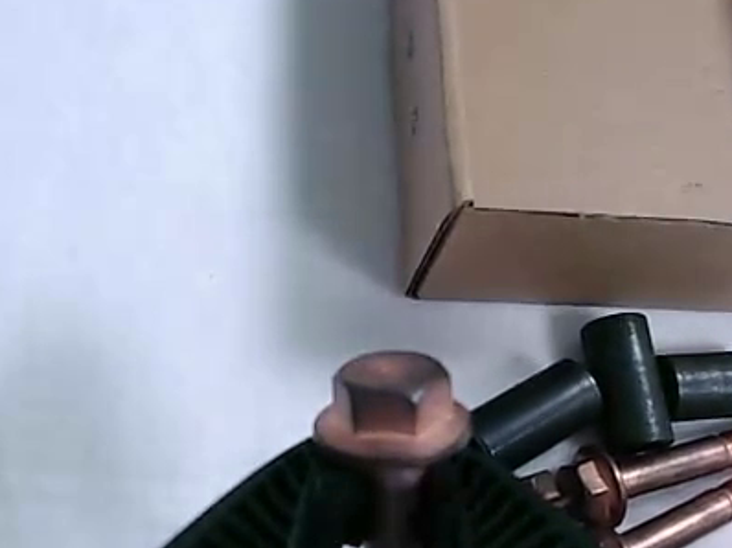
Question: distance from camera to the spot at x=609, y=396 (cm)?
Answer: approximately 20.4 centimetres

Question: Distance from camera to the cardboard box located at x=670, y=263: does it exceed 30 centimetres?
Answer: no

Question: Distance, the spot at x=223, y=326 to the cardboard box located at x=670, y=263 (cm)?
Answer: approximately 11.3 centimetres

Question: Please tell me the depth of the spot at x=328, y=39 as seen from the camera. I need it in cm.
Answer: approximately 24.4 centimetres

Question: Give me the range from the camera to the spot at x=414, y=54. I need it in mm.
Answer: approximately 220 millimetres

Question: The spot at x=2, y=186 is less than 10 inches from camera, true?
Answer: yes

